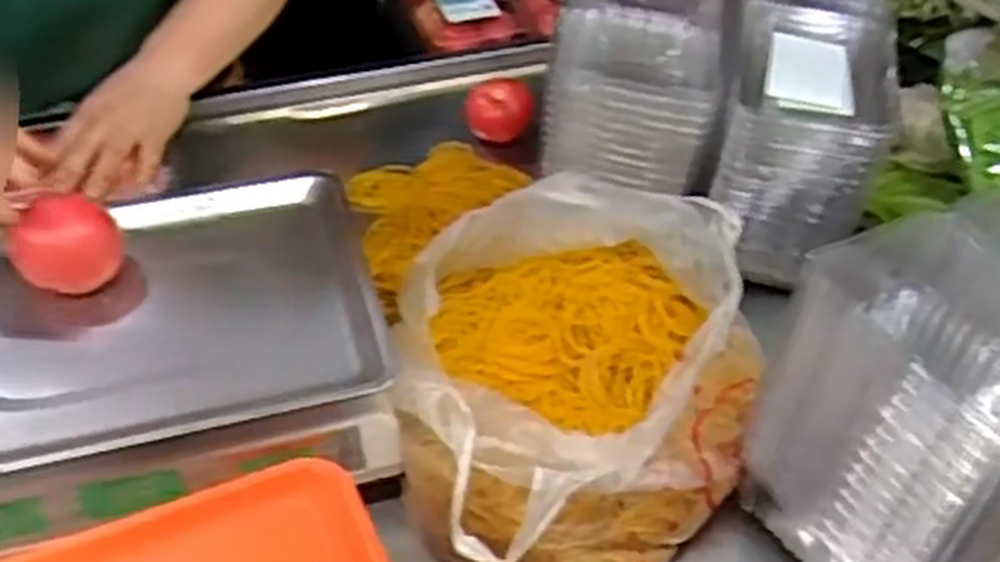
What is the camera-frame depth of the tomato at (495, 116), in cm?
101.4
